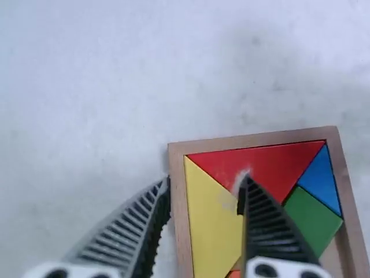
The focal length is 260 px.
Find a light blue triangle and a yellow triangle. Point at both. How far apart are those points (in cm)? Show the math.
Light blue triangle: pixel (322, 177), depth ≈ 17.1 cm
Yellow triangle: pixel (211, 225), depth ≈ 16.6 cm
Difference in the image plane ≈ 7.8 cm
Depth difference = 17.1 - 16.6 = 0.5 cm
Distance = √(difference in the image plane² + depth difference²) = √(7.8² + 0.5²) = 7.8 cm
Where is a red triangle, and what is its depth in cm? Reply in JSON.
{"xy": [260, 165], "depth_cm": 17.3}
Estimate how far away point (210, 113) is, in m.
0.19
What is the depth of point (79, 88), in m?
0.20
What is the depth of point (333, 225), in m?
0.16
